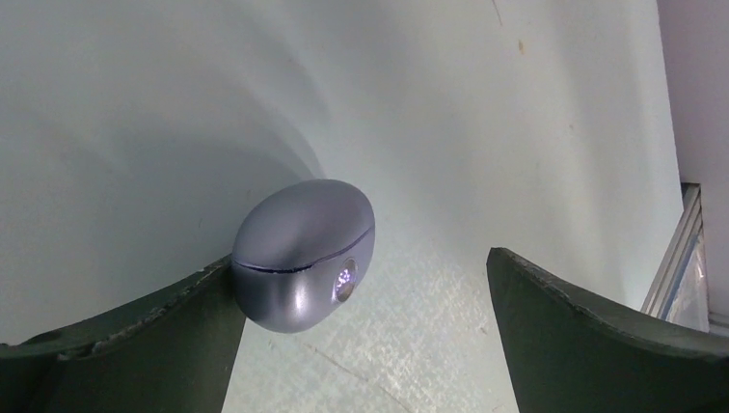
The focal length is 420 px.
The range from the camera to the surface at [439, 31] is 20.4 cm.
Looking through the camera, the surface at [195, 309] is about 10.6 cm away.
The distance from the surface at [439, 31] to the surface at [356, 53] is 5.5 cm.
Between the surface at [120, 150] and the surface at [356, 53], the more distant from the lens is the surface at [356, 53].
The distance of the surface at [265, 145] from the surface at [195, 309] is about 6.8 cm.
The camera sees the surface at [493, 333] at a depth of 26.5 cm.
Between the surface at [265, 145] and the surface at [671, 182], the nearer to the camera turns out to be the surface at [265, 145].
The segment joining the surface at [120, 150] and the surface at [671, 182] has a length of 55.7 cm.
